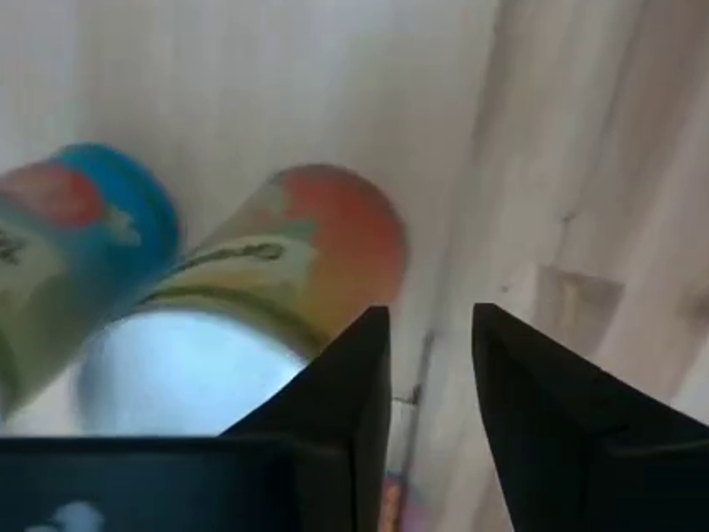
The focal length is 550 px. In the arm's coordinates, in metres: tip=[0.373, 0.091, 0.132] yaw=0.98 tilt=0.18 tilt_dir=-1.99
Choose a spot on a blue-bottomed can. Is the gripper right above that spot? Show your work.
Blue-bottomed can: at (39, 246)
Where the gripper would land: (455, 193)
Offset right in the image ≈ -0.117 m
Offset up in the image ≈ -0.004 m
Image right, in the arm's axes = (cos(yaw), sin(yaw)) = (cos(0.98), sin(0.98)) = (0.557, 0.830)
Image up, in the arm's axes = (-sin(yaw), cos(yaw)) = (-0.830, 0.557)
Move = offset right · image right + offset up · image up = -0.117 · (0.557, 0.830) + (-0.004) · (-0.830, 0.557) = (-0.062, -0.099) m
New position = tip + move = (0.373, 0.091) + (-0.062, -0.099) = (0.311, -0.008) m
Length of the move = √((-0.062)² + (-0.099)²) = 0.117 m
Lined up (within 0.02 m)? 0.117 ≥ 0.02, so no
